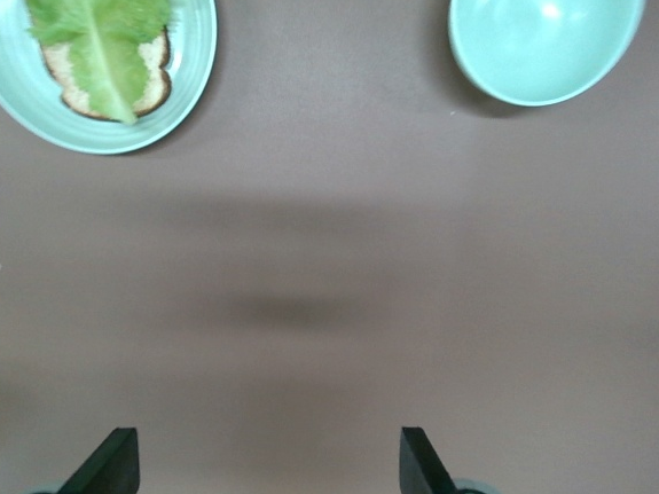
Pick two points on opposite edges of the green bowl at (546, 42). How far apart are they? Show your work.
Physical size ≈ 12.5 cm
Edge pixels: (452, 48), (627, 48)
Apparent size = 627 - 452 = 175 px
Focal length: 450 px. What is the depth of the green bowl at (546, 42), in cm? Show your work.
Depth = focal length · physical size / apparent size = 450 · 12.5 / 175 = 32.1 cm
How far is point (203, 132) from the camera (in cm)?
39.0
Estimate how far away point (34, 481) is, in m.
0.499
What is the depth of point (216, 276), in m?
0.428
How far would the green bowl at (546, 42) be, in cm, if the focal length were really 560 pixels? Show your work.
Depth = focal length · physical size / apparent size = 560 · 12.5 / 175 = 40.0 cm
